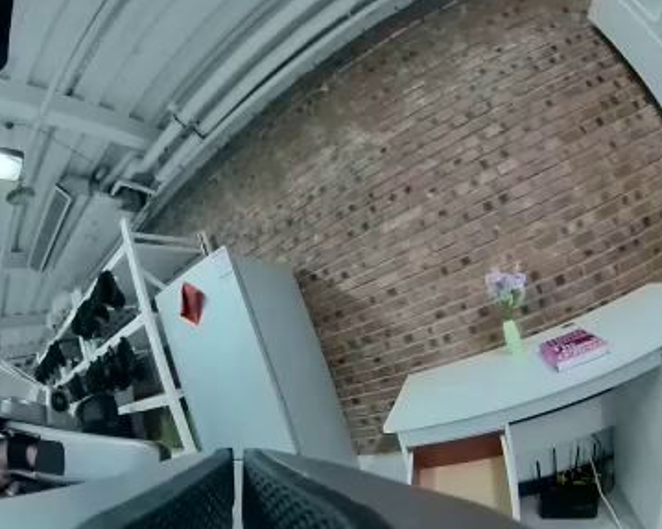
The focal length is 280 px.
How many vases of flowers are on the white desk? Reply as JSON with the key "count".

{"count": 1}

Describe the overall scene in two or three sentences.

A tilted, wide-angle view shows a room with a brick wall and an exposed white ceiling with pipes. A white desk against the wall holds some everyday items, and a tall pale cabinet stands beside white shelving. Dark gripper fingers are visible at the bottom edge.

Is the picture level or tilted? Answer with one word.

Tilted

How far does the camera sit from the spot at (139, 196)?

1.91 m.

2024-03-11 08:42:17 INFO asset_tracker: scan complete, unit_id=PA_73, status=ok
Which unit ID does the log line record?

The log line records the unit ID PA_73.

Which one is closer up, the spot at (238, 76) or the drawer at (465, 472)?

The drawer at (465, 472).

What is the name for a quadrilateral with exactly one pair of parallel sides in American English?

A trapezoid

